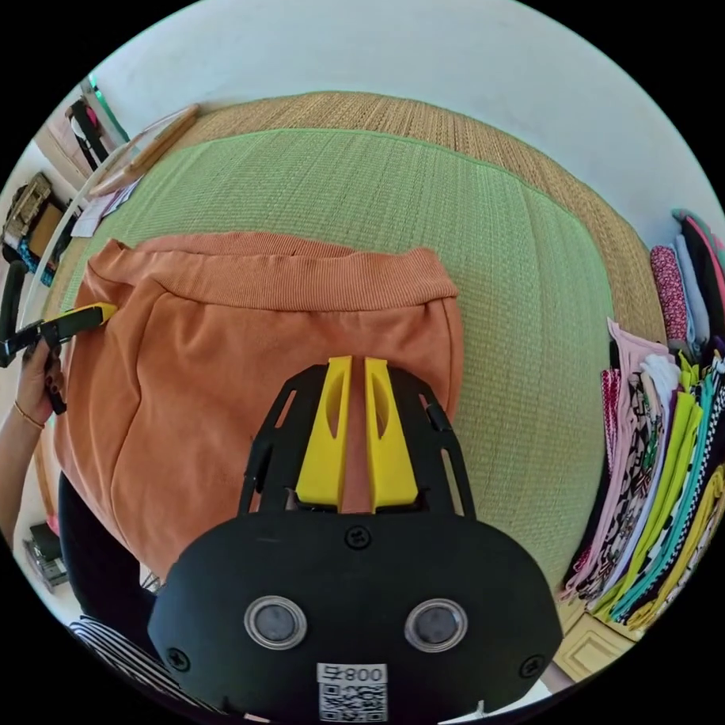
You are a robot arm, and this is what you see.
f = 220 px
The z-distance from the camera to point [512, 485] is 17.4 centimeters.
Point [552, 304] and point [284, 223] sit about 34.0 centimeters from each other.
The distance between the camera and point [482, 237] comes out to 22.4 centimeters.
Judging by eye, point [497, 402] is 19.0 centimeters from the camera.
Seen from the camera, point [552, 304] lies at a depth of 21.0 centimeters.
The z-distance from the camera to point [478, 388] is 19.2 centimeters.
